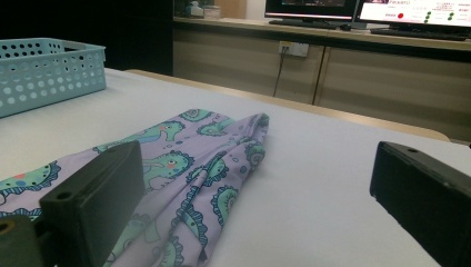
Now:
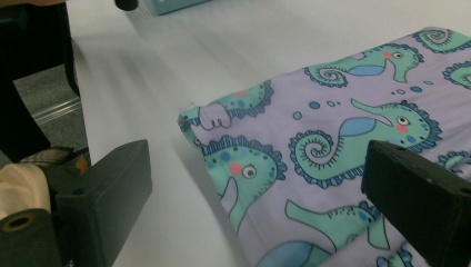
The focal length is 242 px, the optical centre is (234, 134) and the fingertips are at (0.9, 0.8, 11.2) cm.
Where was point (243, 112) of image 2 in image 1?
[23, 189]
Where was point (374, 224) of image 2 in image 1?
[147, 226]
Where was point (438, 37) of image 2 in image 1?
[192, 113]
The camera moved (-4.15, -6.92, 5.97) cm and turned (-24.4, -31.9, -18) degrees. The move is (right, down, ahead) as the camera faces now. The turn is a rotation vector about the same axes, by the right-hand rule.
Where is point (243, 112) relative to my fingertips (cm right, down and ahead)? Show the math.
Match in image 1: (23, 189)
Lens distortion: small
With the camera's turn undone = (23, 189) rotated by (24.4, 31.9, 18) degrees = (200, 47)
Disparity in y = 47 - 112 = -65 px
Pixels from centre = 47 - 134 = -87 px
Depth = (focal length · move down - pixels from centre · move ahead) / disparity = (242 · (-6.92) - (-87) · 5.97) / (-65) = (-1674.64 - (-519.39)) / (-65) = -1155.25 / (-65) = 17.8 cm
Right of the camera = (x - centre x) · depth / focal length = (243 - 234) · 17.8 / 242 = 0.7 cm
Down from the camera = (y - centre y) · depth / focal length = (112 - 134) · 17.8 / 242 = -1.6 cm
From the fingertips = (right, down, depth) - fingertips = (0.7, -1.6, 17.8) - (0.9, 0.8, 11.2) = (-0.2, -2.4, 6.6) cm
Would closing now pinch that exact spot? no
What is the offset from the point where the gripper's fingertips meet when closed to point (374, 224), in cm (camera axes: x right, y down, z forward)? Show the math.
Match in image 1: (147, 226)
Lens distortion: small
With the camera's turn undone = (147, 226) rotated by (24.4, 31.9, 18) degrees = (281, 109)
Disparity in y = 109 - 224 = -115 px
Pixels from centre = 109 - 134 = -25 px
Depth = (focal length · move down - pixels from centre · move ahead) / disparity = (242 · (-6.92) - (-25) · 5.97) / (-115) = (-1674.64 - (-149.25)) / (-115) = -1525.39 / (-115) = 13.3 cm
Right of the camera = (x - centre x) · depth / focal length = (374 - 234) · 13.3 / 242 = 7.7 cm
Down from the camera = (y - centre y) · depth / focal length = (224 - 134) · 13.3 / 242 = 4.9 cm
From the fingertips = (right, down, depth) - fingertips = (7.7, 4.9, 13.3) - (0.9, 0.8, 11.2) = (6.8, 4.1, 2.1) cm
Would closing now pinch that exact spot? no
